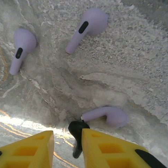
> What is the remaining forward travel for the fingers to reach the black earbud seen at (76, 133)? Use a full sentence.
Only counting the approach direction, the black earbud seen at (76, 133) is forward of the fingertip plane by 0.8 cm.
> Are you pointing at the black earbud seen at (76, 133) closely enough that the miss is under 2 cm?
Yes
